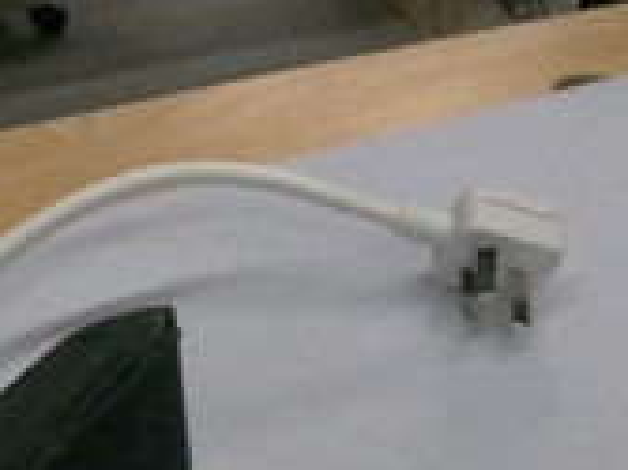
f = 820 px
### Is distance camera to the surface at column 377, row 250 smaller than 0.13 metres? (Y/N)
N.

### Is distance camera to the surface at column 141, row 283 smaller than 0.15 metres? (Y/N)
N.

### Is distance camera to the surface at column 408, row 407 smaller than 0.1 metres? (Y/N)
N.

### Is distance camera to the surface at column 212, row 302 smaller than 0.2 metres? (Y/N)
N.

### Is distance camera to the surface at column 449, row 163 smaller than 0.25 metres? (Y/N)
N.

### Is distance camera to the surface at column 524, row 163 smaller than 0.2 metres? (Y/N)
N.

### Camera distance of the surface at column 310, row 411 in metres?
Approx. 0.235 metres.

